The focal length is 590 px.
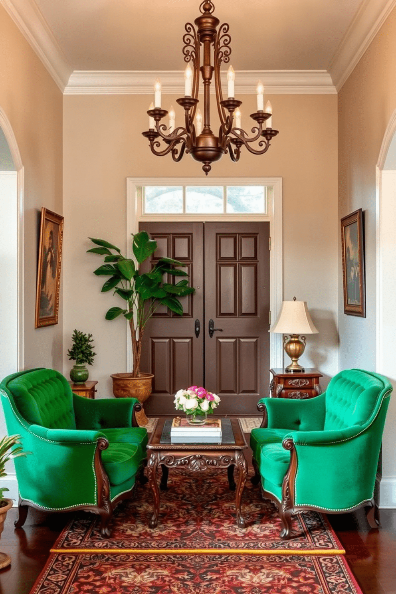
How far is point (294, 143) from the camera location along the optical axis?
20.8 ft

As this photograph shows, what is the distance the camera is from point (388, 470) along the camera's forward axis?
13.9ft

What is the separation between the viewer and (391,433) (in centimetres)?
427

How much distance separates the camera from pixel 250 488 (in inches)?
179

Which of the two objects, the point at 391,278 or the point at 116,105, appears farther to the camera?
the point at 116,105

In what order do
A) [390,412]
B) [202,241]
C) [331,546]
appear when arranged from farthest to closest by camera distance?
[202,241] → [390,412] → [331,546]

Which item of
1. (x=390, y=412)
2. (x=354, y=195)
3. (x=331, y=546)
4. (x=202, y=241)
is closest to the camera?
(x=331, y=546)

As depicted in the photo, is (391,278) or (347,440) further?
(391,278)

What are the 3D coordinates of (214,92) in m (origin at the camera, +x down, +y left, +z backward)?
(-2.15, -0.17, -6.20)

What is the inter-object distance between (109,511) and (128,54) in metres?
4.24

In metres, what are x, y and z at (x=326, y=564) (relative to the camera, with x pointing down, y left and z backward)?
(1.47, -0.71, -3.24)

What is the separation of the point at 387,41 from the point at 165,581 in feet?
12.9

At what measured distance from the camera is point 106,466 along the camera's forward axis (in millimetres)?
3691

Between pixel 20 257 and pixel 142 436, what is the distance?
1635 millimetres

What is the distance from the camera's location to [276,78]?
621 centimetres

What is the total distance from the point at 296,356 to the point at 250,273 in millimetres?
1180

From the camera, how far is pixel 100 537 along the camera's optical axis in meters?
3.59

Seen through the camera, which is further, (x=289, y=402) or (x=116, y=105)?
(x=116, y=105)

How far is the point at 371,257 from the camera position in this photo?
475cm

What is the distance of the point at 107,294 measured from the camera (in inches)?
251

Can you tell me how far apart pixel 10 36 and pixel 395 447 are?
163 inches

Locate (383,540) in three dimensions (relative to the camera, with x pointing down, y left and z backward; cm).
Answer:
(148, -113, -358)

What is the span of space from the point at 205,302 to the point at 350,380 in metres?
2.58
